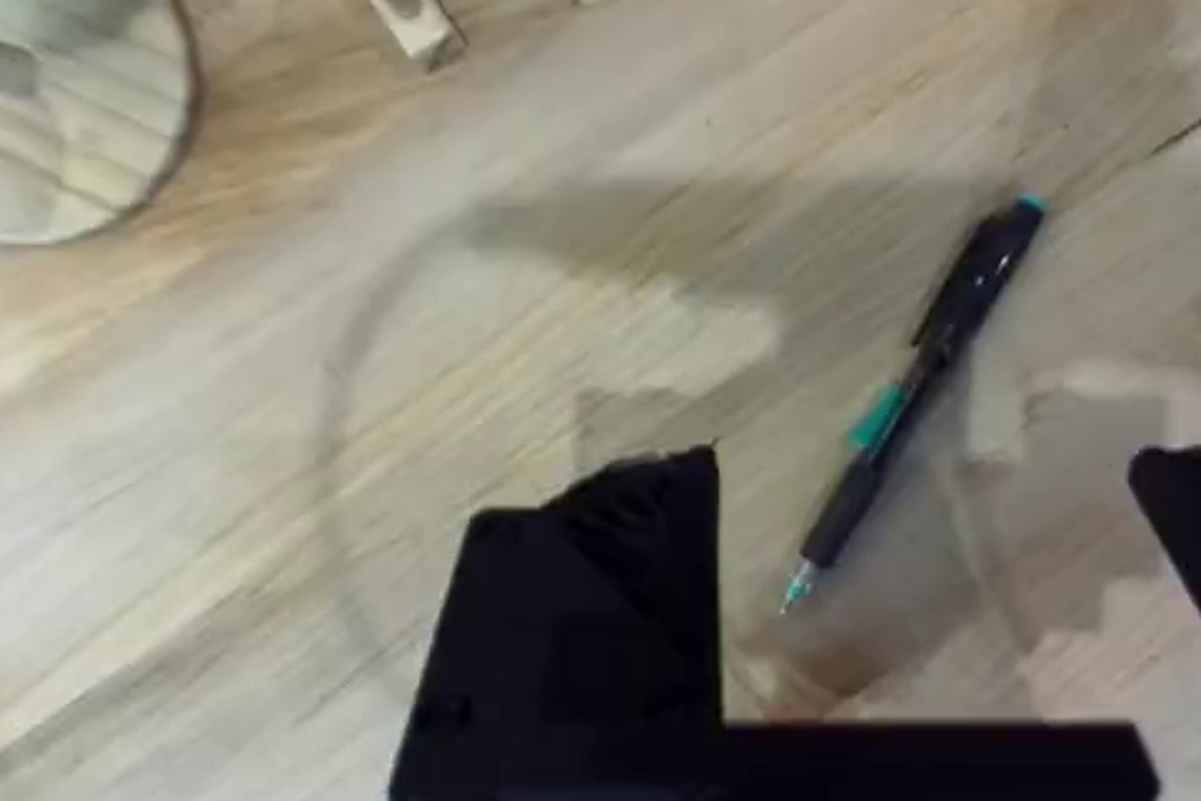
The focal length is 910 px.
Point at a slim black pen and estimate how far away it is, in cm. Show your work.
Position in the image: (915, 407)
Edge pixels: (804, 559), (1026, 197)
Size in pixels = √((1026 - 804)² + (559 - 197)²) = 425 px
Actual size ≈ 12.8 cm
Depth = focal length × actual size / size in pixels = 910 × 12.8 / 425 = 27.4 cm
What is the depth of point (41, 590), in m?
0.288
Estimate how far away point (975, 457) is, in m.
0.285
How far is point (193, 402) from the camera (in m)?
0.285
